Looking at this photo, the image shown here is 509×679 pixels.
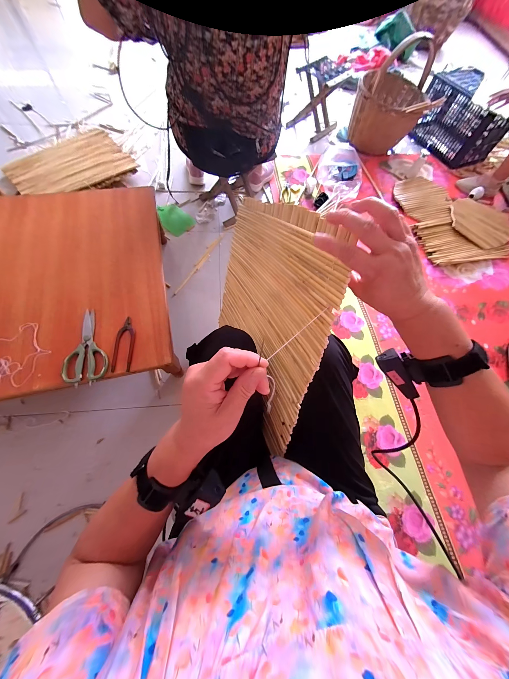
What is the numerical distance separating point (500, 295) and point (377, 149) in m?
1.071

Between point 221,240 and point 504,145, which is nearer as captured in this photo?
point 221,240

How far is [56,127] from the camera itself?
1.257 metres

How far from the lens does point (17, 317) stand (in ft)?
2.004

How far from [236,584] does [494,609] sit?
223 mm

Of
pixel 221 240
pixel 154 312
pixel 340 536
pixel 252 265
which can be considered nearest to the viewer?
pixel 340 536

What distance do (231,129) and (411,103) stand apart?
1.316 meters

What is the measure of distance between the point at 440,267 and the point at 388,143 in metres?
0.853

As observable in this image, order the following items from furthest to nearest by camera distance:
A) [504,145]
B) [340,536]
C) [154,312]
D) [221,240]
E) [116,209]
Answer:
[504,145], [221,240], [116,209], [154,312], [340,536]

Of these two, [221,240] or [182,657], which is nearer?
[182,657]

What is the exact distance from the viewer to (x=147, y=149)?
1240 millimetres

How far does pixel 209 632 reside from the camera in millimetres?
171

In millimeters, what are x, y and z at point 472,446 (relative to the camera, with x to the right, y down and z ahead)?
(255, 125, 255)

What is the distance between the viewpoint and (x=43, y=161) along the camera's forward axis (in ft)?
3.615

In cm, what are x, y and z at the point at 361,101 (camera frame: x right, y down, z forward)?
(57.7, -128.4, 118.0)

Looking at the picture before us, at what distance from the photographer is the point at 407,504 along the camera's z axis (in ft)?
2.316

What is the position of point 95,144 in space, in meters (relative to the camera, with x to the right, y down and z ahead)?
(-0.857, -1.050, 1.177)

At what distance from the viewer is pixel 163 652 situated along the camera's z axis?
16.2cm

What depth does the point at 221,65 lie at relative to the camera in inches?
21.95

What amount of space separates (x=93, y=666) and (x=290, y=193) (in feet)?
4.842

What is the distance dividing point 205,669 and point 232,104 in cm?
103.1

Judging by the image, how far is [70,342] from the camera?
59.9 centimetres

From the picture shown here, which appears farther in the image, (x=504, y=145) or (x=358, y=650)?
(x=504, y=145)
